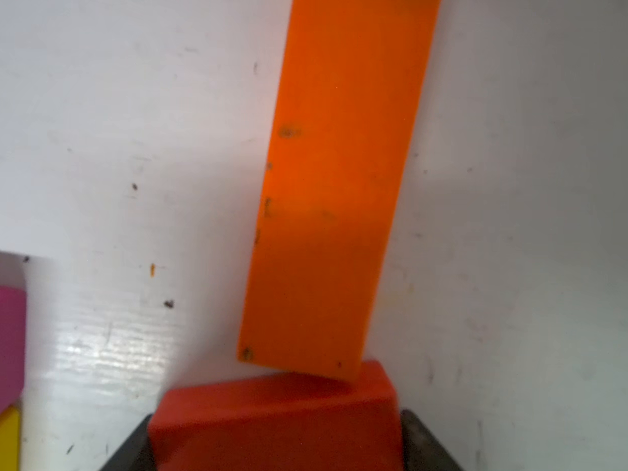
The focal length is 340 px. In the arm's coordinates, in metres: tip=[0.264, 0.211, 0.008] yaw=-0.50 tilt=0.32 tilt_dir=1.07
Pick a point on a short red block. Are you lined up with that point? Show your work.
Short red block: at (276, 450)
Going straight down, the gripper lands at: (273, 430)
Gap right in the picture ≈ 0.000 m
Gap up in the picture ≈ 0.008 m (measured in the arm's xy plane; from this camera angle, the point appears below the landing spot)
Picture right, in the arm's axes = (cos(yaw), sin(yaw)) = (cos(-0.50), sin(-0.50)) = (0.878, -0.479)
Picture up, in the arm's axes = (-sin(yaw), cos(yaw)) = (0.479, 0.878)
Move = gap right × picture right + gap up × picture up = 0.000 × (0.878, -0.479) + 0.008 × (0.479, 0.878) = (0.004, 0.007) m
New position = tip + move = (0.264, 0.211) + (0.004, 0.007) = (0.268, 0.218) m
Distance to move = √(0.004² + 0.007²) = 0.008 m
Lined up (within 0.02 m)? 0.008 < 0.02, so yes
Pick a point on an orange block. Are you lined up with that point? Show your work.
Orange block: at (344, 160)
Going straight down, the gripper lands at: (273, 430)
Gap right in the picture ≈ 0.014 m
Gap up in the picture ≈ 0.068 m
Picture right, in the arm's axes = (cos(yaw), sin(yaw)) = (cos(-0.50), sin(-0.50)) = (0.878, -0.479)
Picture up, in the arm's axes = (-sin(yaw), cos(yaw)) = (0.479, 0.878)
Move = gap right × picture right + gap up × picture up = 0.014 × (0.878, -0.479) + 0.068 × (0.479, 0.878) = (0.045, 0.053) m
New position = tip + move = (0.264, 0.211) + (0.045, 0.053) = (0.309, 0.264) m
Distance to move = √(0.045² + 0.053²) = 0.070 m
Lined up (within 0.02 m)? 0.070 ≥ 0.02, so no
